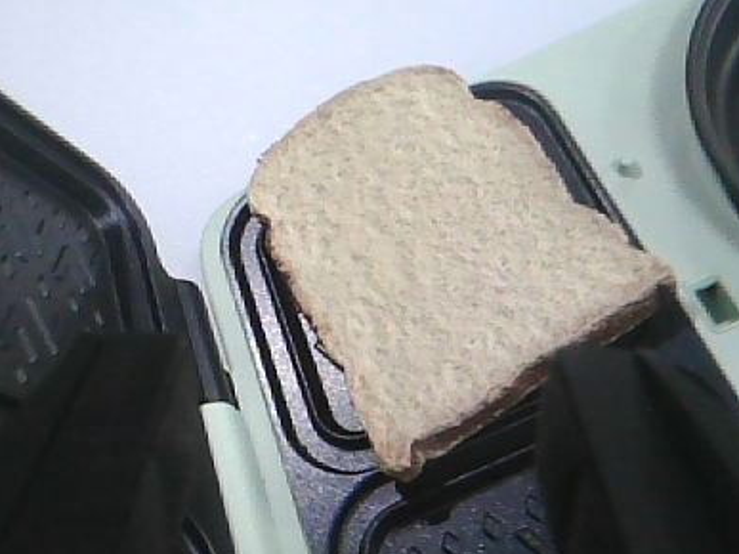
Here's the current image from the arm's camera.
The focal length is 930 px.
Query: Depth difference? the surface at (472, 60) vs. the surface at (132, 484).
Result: 35.9 cm.
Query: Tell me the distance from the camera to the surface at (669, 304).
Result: Maybe 30.6 cm.
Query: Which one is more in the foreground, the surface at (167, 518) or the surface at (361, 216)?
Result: Going with the surface at (167, 518).
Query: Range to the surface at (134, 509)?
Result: 8.4 cm.
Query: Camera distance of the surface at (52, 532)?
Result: Around 8.0 cm.
